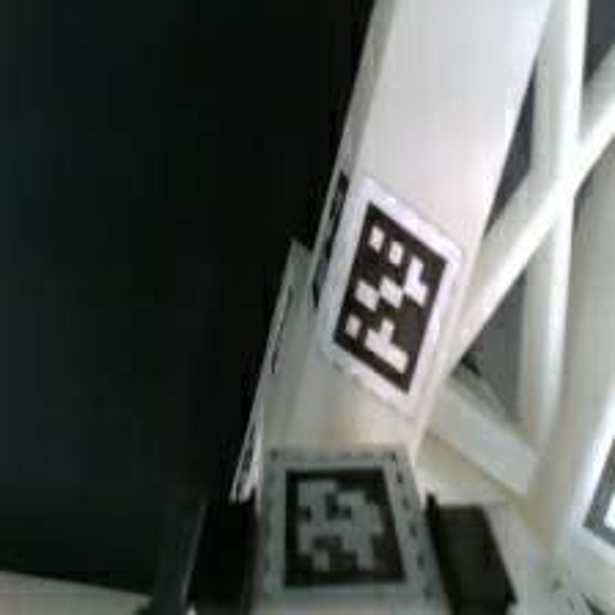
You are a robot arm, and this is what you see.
<question>Tell me the width of the black-and-white tag at (388,295) in the real world. In centimetres, please.</question>
<answer>2.5 centimetres</answer>
<question>Looking at this photo, what's the depth of the black-and-white tag at (388,295)?
Options: 9.4 centimetres | 5.6 centimetres | 15.8 centimetres | 3.4 centimetres</question>
<answer>9.4 centimetres</answer>
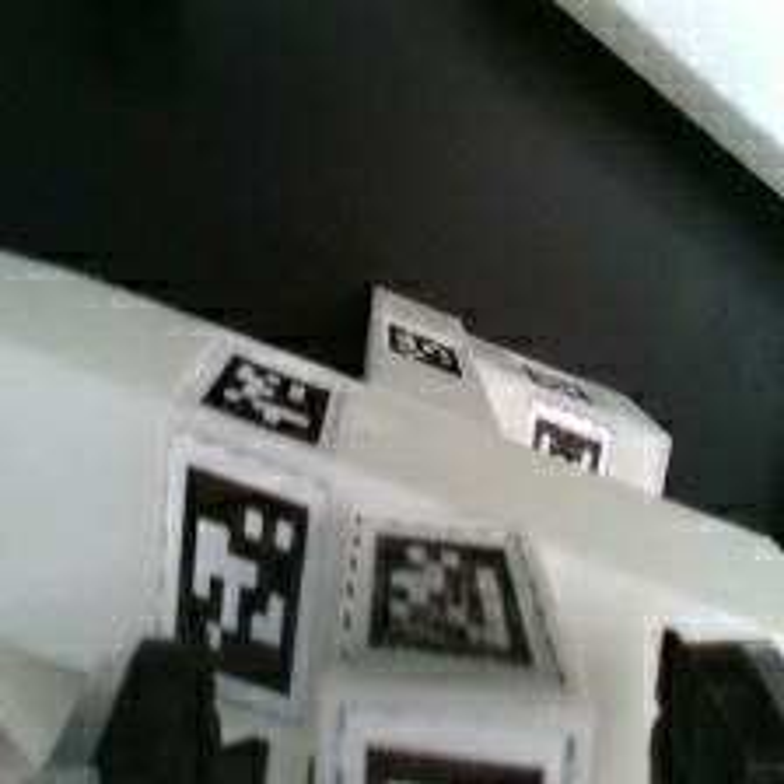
<question>Looking at this photo, what's the depth of the black-and-white tag at (243,544)?
Options: 20.2 centimetres | 9.6 centimetres | 42.5 centimetres</question>
<answer>9.6 centimetres</answer>
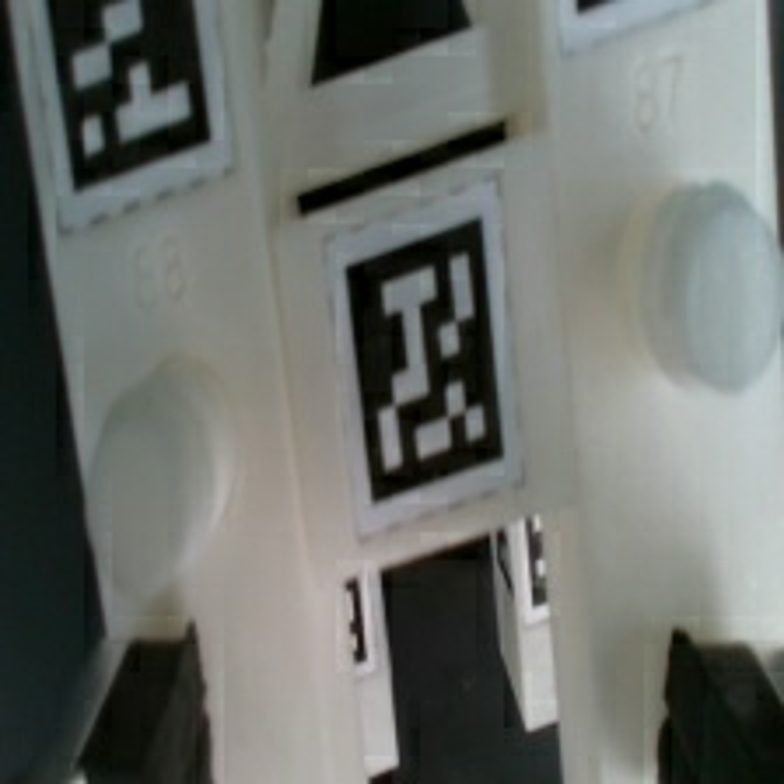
<question>Looking at this photo, what's the depth of the black-and-white tag at (421,302)?
Options: 45.3 centimetres | 25.6 centimetres | 8.2 centimetres | 14.5 centimetres</question>
<answer>8.2 centimetres</answer>
